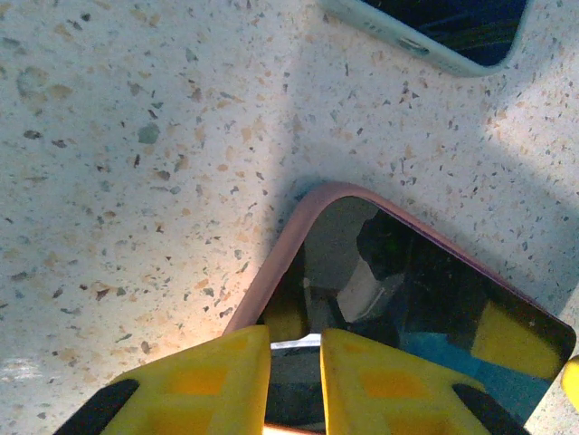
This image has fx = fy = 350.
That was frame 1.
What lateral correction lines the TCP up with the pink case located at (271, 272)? 6 mm to the left
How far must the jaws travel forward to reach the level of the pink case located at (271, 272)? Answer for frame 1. 8 mm
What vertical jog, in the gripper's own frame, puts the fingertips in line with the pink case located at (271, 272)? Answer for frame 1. 18 mm up
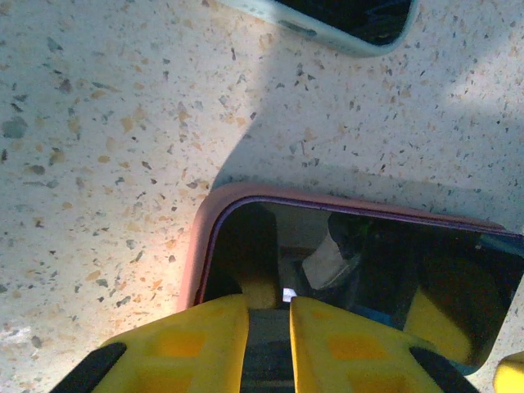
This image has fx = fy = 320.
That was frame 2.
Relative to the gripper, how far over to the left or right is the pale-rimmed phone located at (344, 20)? 21 mm to the right
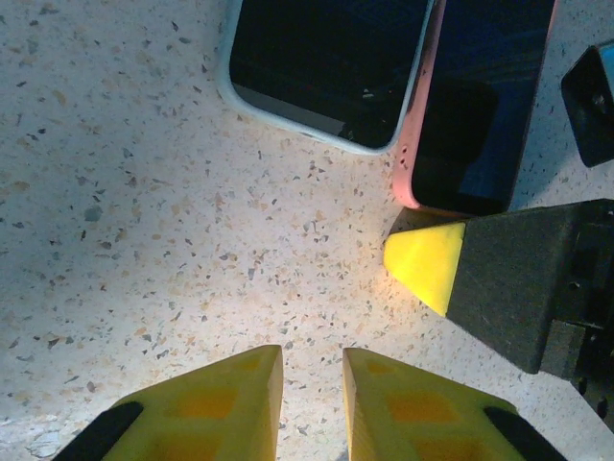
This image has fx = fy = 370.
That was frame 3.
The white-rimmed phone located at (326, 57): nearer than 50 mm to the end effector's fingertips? nope
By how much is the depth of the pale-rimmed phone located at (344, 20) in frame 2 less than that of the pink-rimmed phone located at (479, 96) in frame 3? 75 mm
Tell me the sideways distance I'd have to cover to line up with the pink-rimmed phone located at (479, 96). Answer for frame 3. 73 mm to the right
